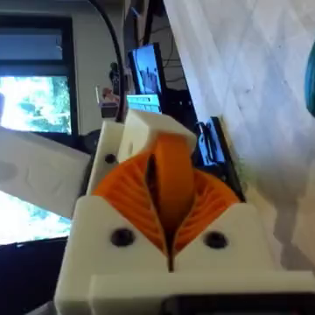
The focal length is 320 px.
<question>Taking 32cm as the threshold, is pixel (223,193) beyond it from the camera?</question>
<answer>No.</answer>
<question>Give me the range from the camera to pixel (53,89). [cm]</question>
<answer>289cm.</answer>
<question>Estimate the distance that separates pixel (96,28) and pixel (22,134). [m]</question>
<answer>About 3.11m apart.</answer>
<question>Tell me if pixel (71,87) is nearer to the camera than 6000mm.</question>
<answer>Yes.</answer>
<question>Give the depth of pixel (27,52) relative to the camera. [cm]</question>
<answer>The depth is 293cm.</answer>
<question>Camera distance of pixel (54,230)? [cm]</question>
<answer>The camera is 245cm from pixel (54,230).</answer>
